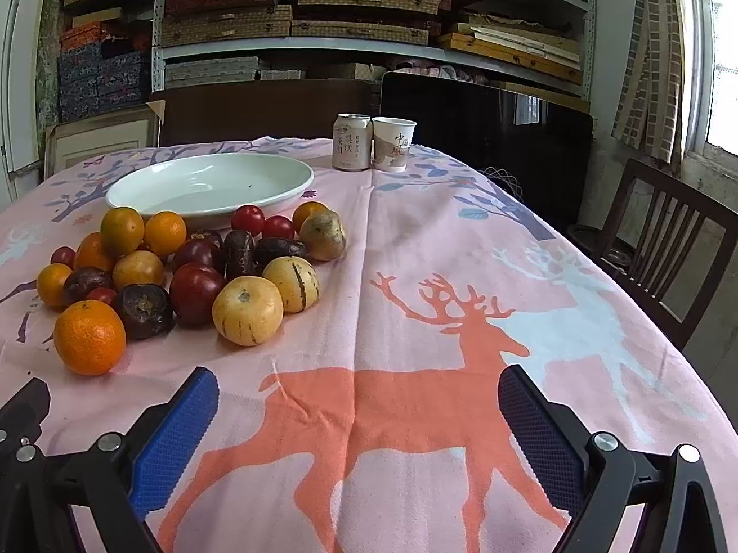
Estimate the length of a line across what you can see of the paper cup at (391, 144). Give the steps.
Physical size ≈ 5.9 cm
Endpoints: (373, 143), (410, 146)
Apparent size = √((410 - 373)² + (146 - 143)²) = 37 px
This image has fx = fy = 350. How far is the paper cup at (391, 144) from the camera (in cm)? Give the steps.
Distance = focal length · physical size / apparent size = 350 · 5.9 / 37 = 55.8 cm
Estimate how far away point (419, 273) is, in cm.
27.7
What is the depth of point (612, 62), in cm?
105.0
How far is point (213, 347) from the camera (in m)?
0.19
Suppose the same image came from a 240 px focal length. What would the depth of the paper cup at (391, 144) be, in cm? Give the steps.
Distance = focal length · physical size / apparent size = 240 · 5.9 / 37 = 38.3 cm
